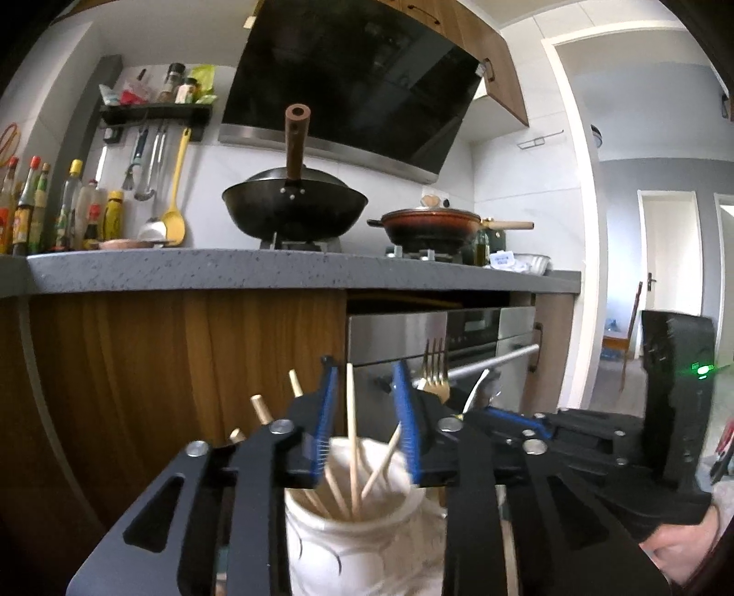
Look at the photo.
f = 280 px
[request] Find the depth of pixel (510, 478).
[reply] About 65 millimeters.
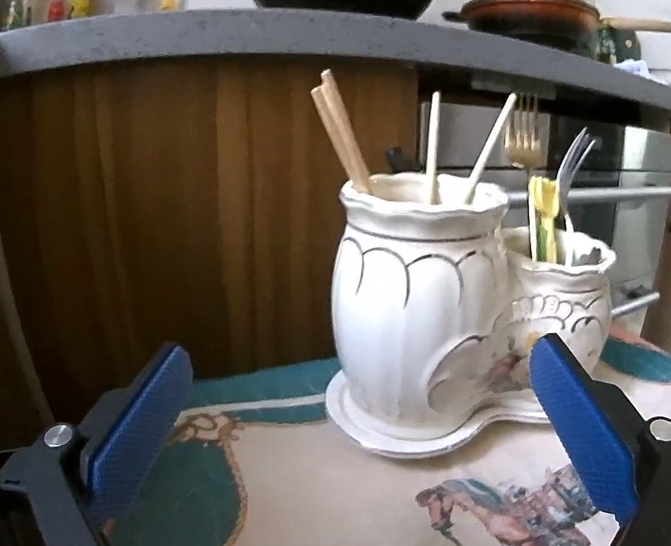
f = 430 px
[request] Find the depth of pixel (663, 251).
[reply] About 687 millimeters.
